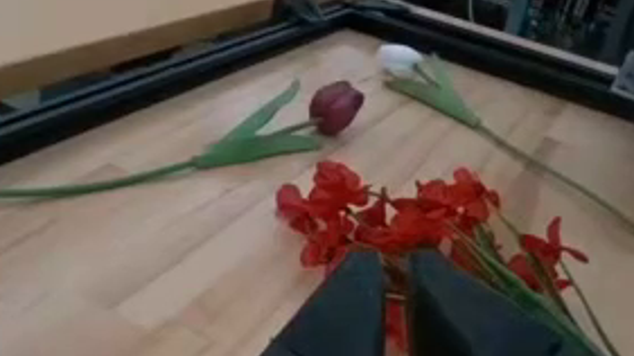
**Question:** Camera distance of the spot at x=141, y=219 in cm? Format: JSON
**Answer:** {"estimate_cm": 40.0}

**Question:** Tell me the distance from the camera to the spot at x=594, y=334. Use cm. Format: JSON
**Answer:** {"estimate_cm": 37.9}

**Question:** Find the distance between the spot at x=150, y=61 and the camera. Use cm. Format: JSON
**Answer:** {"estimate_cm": 67.9}

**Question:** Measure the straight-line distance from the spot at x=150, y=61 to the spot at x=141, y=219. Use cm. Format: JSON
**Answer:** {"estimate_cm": 31.4}

